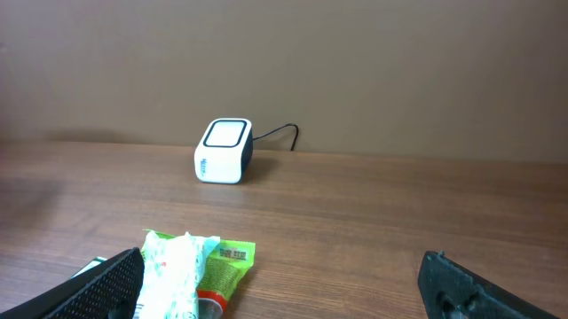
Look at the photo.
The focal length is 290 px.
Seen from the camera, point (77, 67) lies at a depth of 0.68 m.
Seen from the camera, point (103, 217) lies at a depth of 0.45 m.
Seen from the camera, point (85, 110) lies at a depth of 0.73 m.
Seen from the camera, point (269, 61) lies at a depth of 0.58 m.
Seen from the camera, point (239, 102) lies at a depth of 0.63 m.
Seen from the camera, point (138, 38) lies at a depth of 0.62 m.
